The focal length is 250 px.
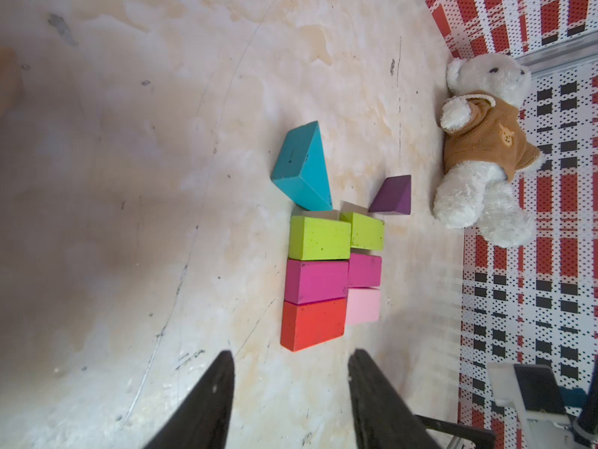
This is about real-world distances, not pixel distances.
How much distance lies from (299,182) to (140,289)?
103mm

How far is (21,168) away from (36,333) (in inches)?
2.31

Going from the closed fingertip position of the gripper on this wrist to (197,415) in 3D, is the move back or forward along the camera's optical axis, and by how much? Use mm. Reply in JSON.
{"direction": "back", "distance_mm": 32}

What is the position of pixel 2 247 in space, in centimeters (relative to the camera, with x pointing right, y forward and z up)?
(-10.7, 8.7, -0.8)

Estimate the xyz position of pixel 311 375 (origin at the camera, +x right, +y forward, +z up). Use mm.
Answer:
(10, 209, -116)

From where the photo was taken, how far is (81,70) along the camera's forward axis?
10.2cm

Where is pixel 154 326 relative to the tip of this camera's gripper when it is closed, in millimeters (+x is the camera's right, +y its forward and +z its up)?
(-69, 28, 2)

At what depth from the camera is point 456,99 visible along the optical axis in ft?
1.278

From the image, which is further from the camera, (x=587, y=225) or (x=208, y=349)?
(x=587, y=225)

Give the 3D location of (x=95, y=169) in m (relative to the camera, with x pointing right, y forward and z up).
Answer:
(-0.088, 0.105, 0.022)

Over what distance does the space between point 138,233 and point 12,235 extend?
4.1 cm

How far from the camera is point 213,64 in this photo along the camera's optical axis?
14.3 centimetres

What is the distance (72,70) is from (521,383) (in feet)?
1.174

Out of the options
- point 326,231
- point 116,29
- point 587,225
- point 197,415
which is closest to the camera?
point 197,415

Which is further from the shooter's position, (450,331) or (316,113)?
(450,331)

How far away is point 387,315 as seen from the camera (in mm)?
307

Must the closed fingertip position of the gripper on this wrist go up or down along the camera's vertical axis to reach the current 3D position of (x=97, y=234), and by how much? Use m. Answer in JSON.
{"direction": "up", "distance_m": 0.046}

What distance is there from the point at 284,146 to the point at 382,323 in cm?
22.5

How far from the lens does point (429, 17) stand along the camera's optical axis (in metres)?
0.401

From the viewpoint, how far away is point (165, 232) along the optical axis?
0.126 meters

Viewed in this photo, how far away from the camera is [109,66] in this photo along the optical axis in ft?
0.355

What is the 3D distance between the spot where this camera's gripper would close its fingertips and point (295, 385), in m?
0.121

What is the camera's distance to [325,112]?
0.217 meters

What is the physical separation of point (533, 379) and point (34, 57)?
0.370m

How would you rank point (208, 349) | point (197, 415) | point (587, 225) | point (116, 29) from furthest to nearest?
point (587, 225)
point (208, 349)
point (116, 29)
point (197, 415)

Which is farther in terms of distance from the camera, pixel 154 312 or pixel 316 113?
pixel 316 113

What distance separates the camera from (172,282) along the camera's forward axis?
0.129m
